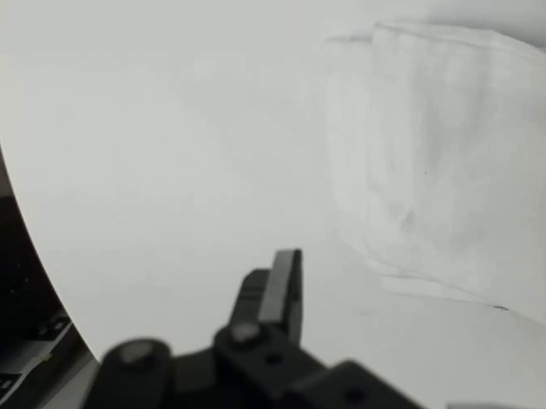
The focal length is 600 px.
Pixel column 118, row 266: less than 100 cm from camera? yep
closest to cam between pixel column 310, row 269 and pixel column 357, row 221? pixel column 357, row 221
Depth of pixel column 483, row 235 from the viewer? ~31.0 cm
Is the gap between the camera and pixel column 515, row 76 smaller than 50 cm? yep
